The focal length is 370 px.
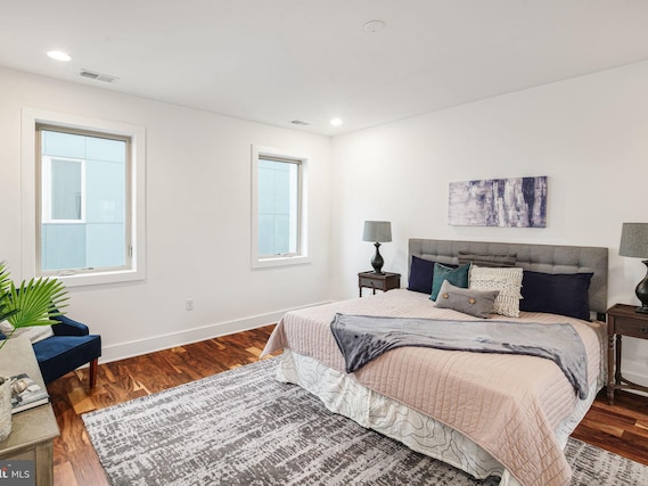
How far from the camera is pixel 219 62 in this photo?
288 cm

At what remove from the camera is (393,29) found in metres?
2.38

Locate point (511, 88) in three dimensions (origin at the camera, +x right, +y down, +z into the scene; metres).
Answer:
(1.75, -1.45, 3.46)

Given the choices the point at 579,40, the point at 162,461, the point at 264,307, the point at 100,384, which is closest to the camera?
the point at 162,461

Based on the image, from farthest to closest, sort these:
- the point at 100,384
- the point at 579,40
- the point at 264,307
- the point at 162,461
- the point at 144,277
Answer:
1. the point at 264,307
2. the point at 144,277
3. the point at 100,384
4. the point at 579,40
5. the point at 162,461

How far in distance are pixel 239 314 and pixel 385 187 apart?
8.02 feet

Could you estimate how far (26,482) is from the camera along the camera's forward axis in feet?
3.67

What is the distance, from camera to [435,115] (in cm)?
420

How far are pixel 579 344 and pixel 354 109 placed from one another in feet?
9.94

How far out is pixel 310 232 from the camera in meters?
5.24

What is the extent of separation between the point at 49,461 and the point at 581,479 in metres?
2.46

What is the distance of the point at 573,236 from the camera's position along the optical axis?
10.8ft

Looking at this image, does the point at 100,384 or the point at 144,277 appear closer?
the point at 100,384

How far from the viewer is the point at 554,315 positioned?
121 inches

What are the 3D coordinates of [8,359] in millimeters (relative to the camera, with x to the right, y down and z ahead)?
(-1548, 569, 1786)

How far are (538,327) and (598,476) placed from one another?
95cm

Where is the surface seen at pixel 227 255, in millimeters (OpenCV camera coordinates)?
(-1156, 149, 4374)

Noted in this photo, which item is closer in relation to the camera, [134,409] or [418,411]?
[418,411]

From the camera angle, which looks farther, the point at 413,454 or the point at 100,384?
the point at 100,384

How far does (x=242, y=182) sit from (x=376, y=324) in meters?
2.61

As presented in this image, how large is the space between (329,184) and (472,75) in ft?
8.65

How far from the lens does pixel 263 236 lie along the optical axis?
492 centimetres

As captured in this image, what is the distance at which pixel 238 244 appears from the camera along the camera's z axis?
4473 mm
